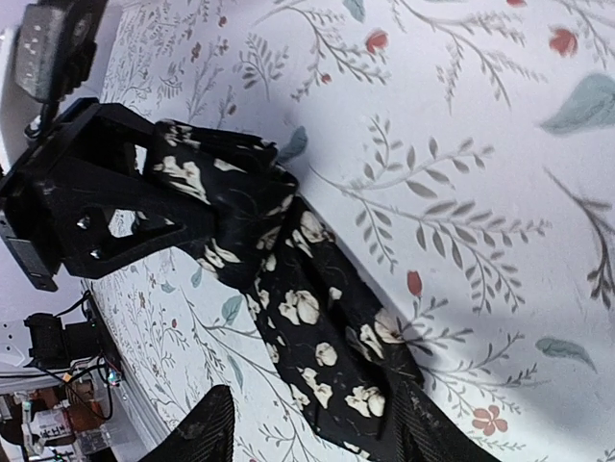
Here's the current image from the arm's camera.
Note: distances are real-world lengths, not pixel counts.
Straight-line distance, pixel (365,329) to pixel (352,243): 1.4 in.
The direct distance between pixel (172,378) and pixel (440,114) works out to 12.1 in.
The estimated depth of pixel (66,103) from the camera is 19.0 in.
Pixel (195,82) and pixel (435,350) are 9.5 in apart.
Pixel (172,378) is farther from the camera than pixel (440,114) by 6.5 in.
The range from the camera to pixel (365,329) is 5.0 in.
